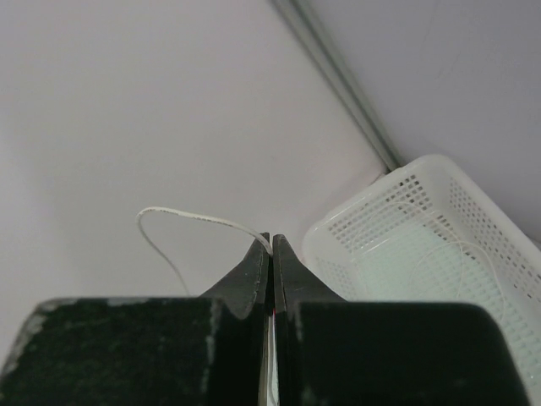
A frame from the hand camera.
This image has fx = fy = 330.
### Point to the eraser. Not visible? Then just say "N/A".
N/A

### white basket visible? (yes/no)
Yes.

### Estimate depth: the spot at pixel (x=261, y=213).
Roughly 57.5 centimeters.

